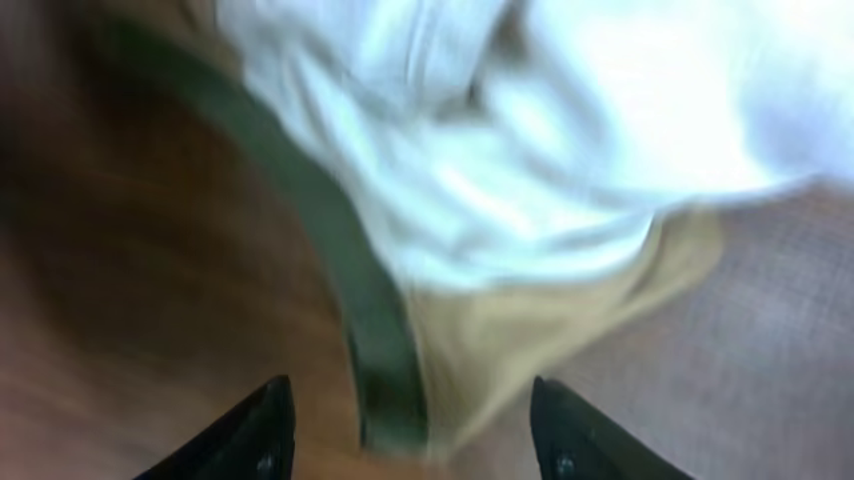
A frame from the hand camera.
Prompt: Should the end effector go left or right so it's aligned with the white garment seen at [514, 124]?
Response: right

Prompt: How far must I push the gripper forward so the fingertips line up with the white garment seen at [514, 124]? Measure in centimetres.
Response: 5.0

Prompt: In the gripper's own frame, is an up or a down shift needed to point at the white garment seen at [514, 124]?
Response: up

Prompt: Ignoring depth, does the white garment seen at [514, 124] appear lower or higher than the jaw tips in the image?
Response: higher

